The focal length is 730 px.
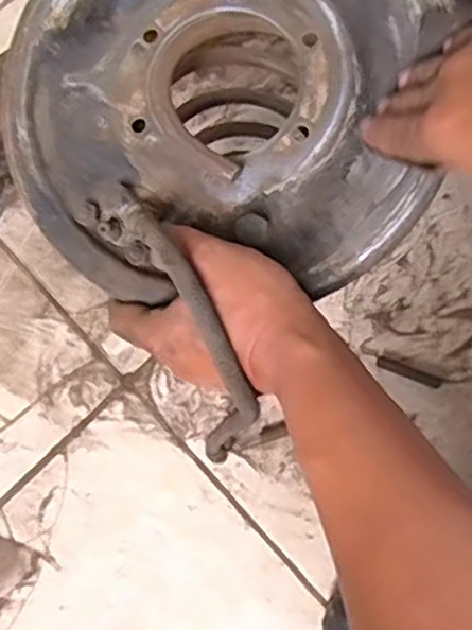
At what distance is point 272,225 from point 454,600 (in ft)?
0.73

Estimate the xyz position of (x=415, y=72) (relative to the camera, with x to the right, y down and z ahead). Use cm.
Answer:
(9.5, -12.9, 37.6)

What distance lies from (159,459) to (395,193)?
38.8cm

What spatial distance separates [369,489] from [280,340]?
85mm

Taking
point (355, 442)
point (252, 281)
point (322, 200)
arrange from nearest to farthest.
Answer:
point (355, 442) → point (252, 281) → point (322, 200)

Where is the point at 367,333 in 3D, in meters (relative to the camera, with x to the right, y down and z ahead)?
(0.123, 0.017, 0.686)

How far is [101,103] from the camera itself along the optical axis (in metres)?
0.44

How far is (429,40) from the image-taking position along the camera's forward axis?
1.238ft

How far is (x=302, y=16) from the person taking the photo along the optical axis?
0.41 m

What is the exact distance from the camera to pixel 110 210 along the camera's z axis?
42.4 centimetres

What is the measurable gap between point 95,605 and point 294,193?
17.21 inches

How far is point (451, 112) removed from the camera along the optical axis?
294 millimetres

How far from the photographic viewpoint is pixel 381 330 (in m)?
0.68

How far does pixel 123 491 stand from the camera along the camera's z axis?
0.69 metres

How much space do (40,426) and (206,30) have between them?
0.42 meters

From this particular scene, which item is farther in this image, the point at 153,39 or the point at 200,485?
the point at 200,485

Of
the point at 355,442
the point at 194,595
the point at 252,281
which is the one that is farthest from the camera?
the point at 194,595

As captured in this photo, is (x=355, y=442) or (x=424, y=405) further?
(x=424, y=405)

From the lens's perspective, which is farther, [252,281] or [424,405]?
[424,405]

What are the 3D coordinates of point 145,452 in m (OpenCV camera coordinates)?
(-0.081, 0.123, 0.687)

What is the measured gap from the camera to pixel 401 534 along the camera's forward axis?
27.9 cm

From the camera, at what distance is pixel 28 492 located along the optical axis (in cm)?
69.2

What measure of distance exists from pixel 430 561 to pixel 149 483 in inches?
17.53
